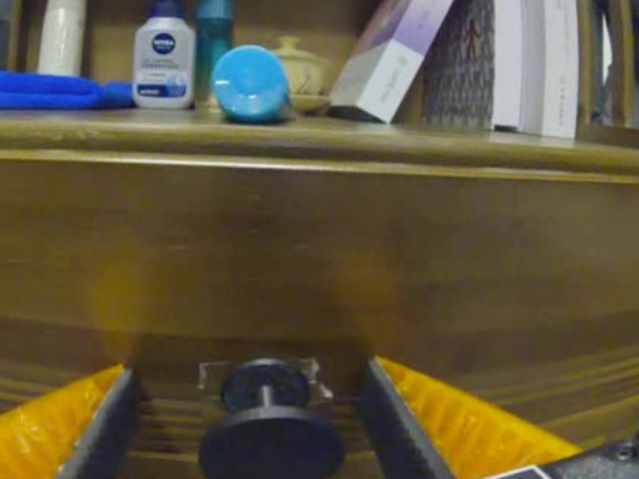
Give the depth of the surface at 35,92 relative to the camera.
31.8 centimeters.
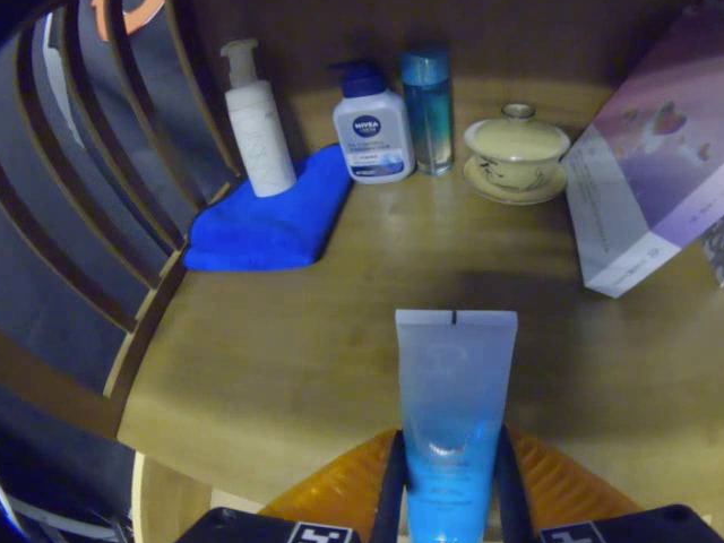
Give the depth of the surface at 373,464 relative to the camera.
10.7 centimeters.
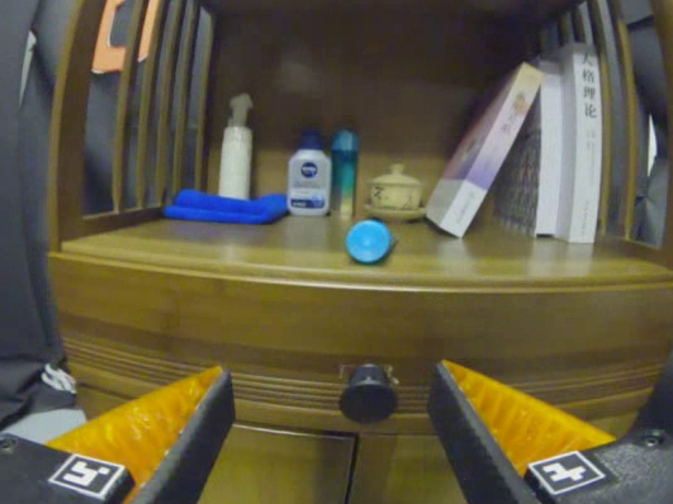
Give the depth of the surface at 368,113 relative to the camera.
57.8 centimeters.
